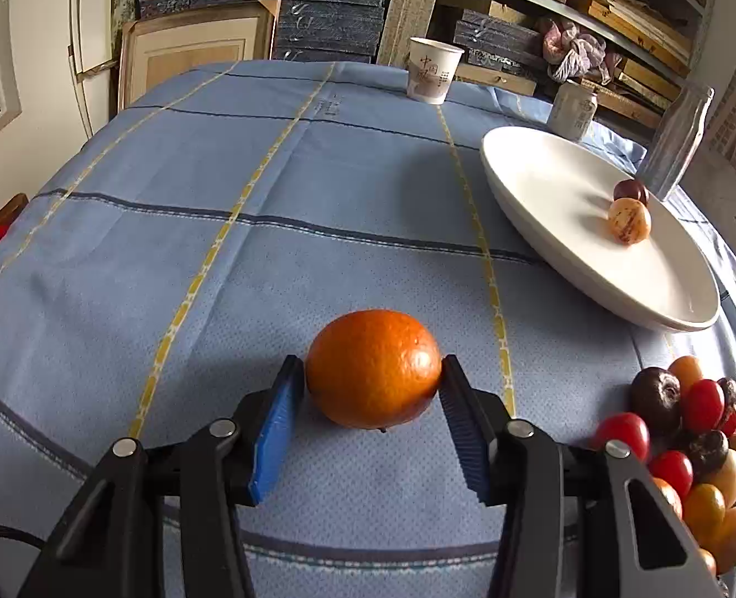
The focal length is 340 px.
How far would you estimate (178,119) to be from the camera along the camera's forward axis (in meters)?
0.27

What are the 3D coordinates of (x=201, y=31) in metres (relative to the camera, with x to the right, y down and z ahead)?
(-0.587, -0.916, 0.797)

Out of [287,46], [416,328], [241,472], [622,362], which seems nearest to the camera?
[241,472]

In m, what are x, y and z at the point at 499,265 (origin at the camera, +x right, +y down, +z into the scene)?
(0.080, -0.020, 0.196)

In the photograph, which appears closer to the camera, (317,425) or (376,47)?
(317,425)

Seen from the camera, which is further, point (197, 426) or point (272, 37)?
point (272, 37)

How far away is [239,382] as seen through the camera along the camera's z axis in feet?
0.43

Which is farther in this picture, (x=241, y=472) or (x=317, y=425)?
(x=317, y=425)

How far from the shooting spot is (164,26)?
75.6 centimetres

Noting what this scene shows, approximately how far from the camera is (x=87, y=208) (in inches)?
6.82

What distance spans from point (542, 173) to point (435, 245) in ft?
0.55

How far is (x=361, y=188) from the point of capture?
0.23m

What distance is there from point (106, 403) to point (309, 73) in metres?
0.48

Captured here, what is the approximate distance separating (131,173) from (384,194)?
0.20 metres

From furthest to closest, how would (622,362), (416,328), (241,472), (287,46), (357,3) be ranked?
(287,46), (357,3), (622,362), (416,328), (241,472)

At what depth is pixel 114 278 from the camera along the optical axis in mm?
147

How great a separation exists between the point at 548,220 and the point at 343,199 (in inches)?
6.09

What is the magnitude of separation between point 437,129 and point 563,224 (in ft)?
0.57

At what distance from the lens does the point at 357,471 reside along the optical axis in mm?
115

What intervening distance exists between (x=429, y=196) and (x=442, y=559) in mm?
218

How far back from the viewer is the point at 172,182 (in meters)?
0.20

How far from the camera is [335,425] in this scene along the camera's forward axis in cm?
12.5

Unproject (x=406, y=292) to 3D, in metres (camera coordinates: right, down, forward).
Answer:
(0.020, -0.003, 0.173)
